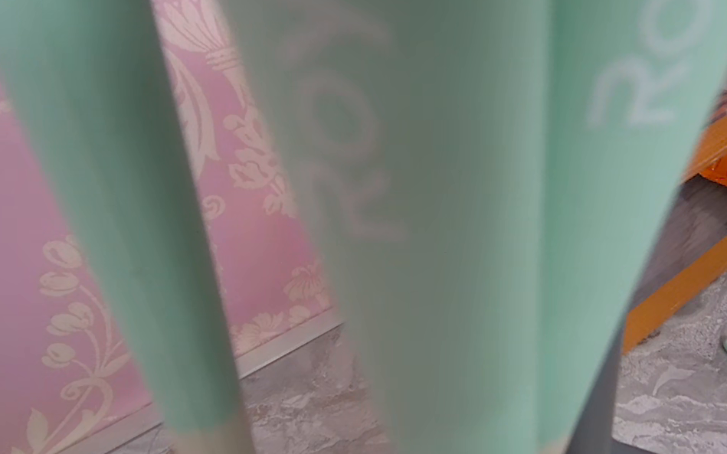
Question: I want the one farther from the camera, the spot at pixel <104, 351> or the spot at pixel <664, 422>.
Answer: The spot at pixel <104, 351>

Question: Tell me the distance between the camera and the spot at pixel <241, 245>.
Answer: 43.8 cm

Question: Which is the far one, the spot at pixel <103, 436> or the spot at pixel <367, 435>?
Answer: The spot at pixel <103, 436>

